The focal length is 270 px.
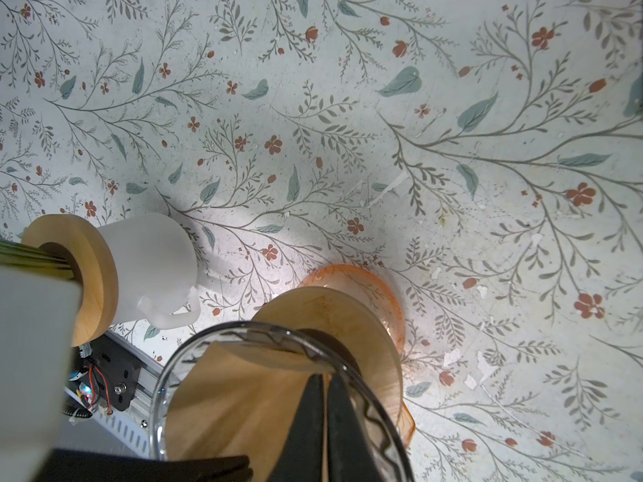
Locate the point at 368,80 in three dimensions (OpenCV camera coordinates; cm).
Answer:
(3.9, -12.5, 22.1)

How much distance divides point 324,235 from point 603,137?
0.697ft

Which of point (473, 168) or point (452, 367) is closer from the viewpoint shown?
point (473, 168)

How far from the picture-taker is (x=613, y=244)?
0.184 metres

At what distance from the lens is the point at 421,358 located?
23.5 cm

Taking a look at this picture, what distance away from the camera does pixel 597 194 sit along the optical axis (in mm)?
184

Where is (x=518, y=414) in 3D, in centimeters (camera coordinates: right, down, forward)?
(15.9, 13.0, 21.6)

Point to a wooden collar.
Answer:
(371, 333)

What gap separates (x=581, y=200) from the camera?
0.614ft

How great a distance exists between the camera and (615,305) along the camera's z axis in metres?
0.188

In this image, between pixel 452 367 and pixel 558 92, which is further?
pixel 452 367

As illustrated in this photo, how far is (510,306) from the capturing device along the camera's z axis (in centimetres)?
20.9

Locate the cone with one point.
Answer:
[238,401]

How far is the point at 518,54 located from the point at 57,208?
51.7 cm

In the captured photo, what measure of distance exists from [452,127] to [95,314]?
0.997 ft

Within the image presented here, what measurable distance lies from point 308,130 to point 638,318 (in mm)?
280

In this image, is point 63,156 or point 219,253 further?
point 63,156

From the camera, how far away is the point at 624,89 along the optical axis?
0.173m

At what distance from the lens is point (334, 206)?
0.797ft
